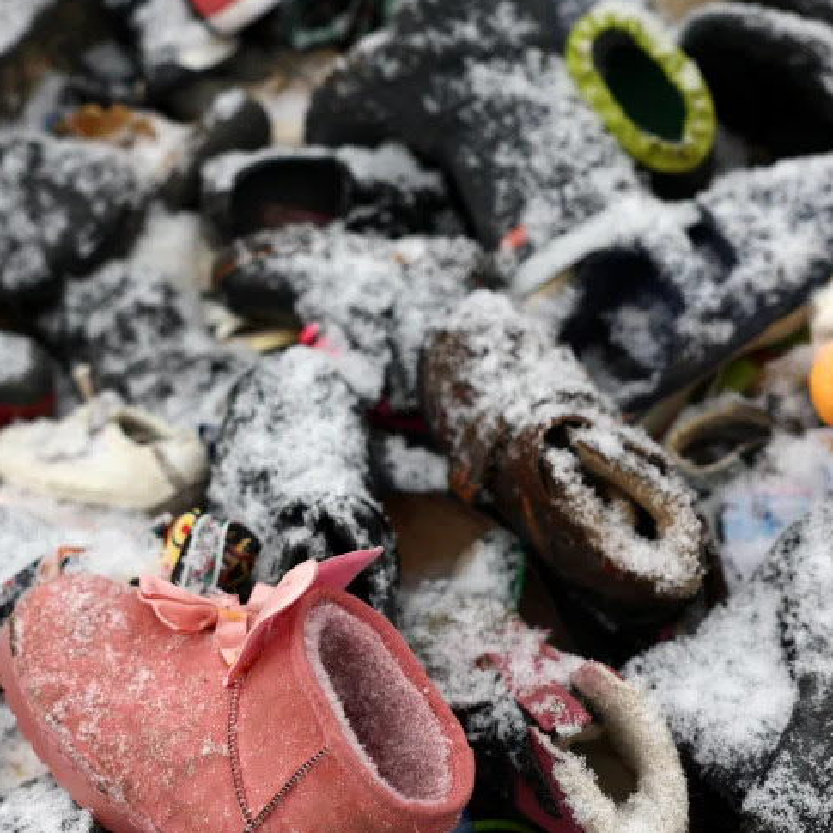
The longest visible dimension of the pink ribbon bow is 76 millimeters.
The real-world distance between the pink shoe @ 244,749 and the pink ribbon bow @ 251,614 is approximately 45 millimeters.
